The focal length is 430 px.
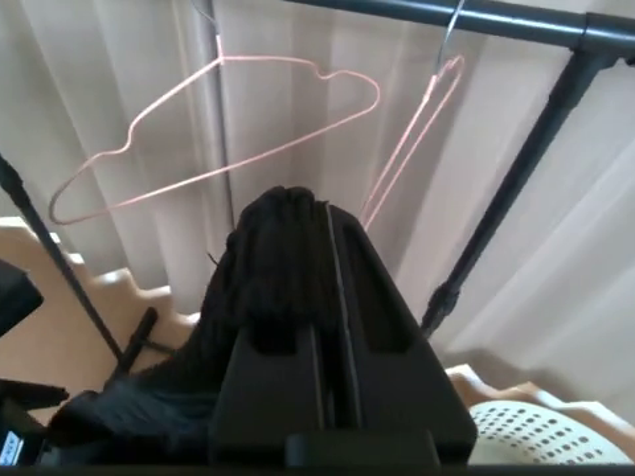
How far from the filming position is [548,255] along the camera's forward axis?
34.40 inches

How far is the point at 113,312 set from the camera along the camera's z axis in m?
1.447

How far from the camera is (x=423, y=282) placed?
1.078 metres

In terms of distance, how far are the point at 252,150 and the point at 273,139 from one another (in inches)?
1.85

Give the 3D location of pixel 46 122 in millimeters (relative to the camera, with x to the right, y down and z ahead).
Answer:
(-654, -280, 985)

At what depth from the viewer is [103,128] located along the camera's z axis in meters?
0.919

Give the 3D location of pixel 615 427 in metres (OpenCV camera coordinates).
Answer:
(0.893, 0.572, 1.365)

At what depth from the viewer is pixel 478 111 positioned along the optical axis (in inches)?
26.85

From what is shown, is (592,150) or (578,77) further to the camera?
(592,150)

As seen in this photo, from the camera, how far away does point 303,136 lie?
0.808 meters

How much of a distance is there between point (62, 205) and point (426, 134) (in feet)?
3.574

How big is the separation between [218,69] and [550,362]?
1.087m

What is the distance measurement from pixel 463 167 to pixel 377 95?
0.653 ft

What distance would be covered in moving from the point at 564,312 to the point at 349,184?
564mm

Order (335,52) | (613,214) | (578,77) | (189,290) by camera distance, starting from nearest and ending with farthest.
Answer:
(578,77) → (335,52) → (613,214) → (189,290)

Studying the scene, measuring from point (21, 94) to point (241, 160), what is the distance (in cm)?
55.8

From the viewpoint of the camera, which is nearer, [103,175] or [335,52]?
[335,52]

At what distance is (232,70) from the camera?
700 millimetres

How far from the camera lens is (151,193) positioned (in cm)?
99.0

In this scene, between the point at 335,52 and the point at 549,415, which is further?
the point at 549,415

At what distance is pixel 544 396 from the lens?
4.423 feet

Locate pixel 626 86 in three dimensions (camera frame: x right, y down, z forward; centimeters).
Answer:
(40.3, -19.9, 59.7)

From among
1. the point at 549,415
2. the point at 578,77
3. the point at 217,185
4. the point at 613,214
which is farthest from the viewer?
the point at 549,415
